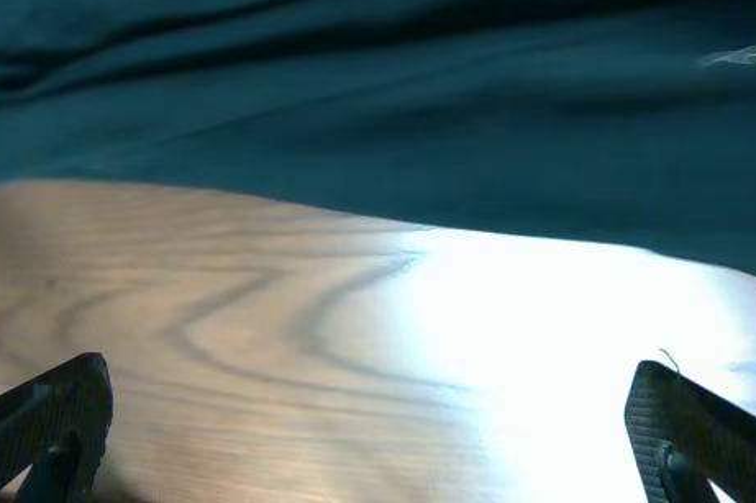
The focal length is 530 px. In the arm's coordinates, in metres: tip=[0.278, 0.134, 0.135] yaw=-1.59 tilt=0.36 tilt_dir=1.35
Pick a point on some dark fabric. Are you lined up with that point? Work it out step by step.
Dark fabric: at (507, 92)
Spot straight below the gripper: (494, 173)
Offset right in the picture ≈ 0.002 m
Offset up in the picture ≈ 0.034 m
Picture right, in the arm's axes = (cos(yaw), sin(yaw)) = (cos(-1.59), sin(-1.59)) = (-0.019, -1.000)
Picture up, in the arm's axes = (-sin(yaw), cos(yaw)) = (1.000, -0.019)
Move = offset right × picture right + offset up × picture up = 0.002 × (-0.019, -1.000) + 0.034 × (1.000, -0.019) = (0.034, -0.003) m
New position = tip + move = (0.278, 0.134) + (0.034, -0.003) = (0.312, 0.131) m
Length of the move = √(0.034² + (-0.003)²) = 0.034 m
Lined up (within 0.02 m)? 0.034 ≥ 0.02, so no
